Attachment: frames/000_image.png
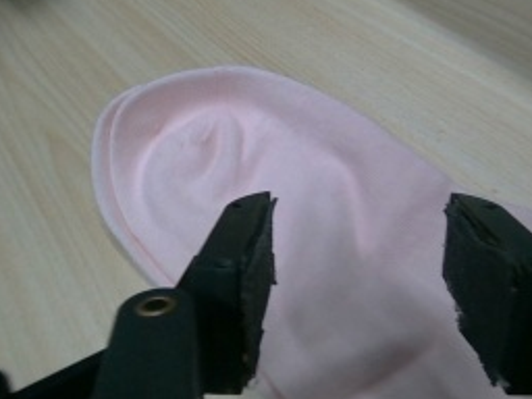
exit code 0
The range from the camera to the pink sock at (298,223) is 5.8in.
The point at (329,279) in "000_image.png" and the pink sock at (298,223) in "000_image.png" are 0.9in apart.
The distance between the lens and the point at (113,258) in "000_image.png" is 6.4in.
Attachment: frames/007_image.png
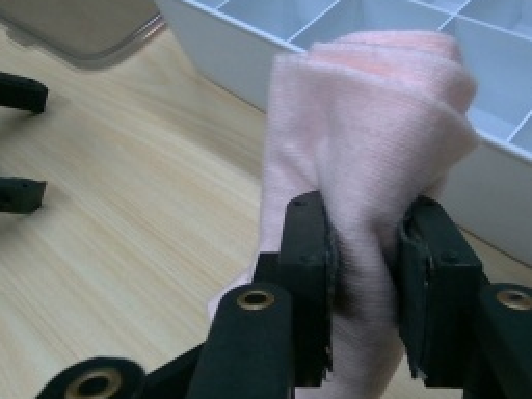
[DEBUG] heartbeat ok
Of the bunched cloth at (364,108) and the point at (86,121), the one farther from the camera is the point at (86,121).
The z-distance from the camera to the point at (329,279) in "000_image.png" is 5.4in.
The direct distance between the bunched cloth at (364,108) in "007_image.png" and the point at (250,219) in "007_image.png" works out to 6.8in.
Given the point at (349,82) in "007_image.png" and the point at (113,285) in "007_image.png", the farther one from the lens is the point at (113,285) in "007_image.png".
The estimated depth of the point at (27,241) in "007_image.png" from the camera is 11.2in.
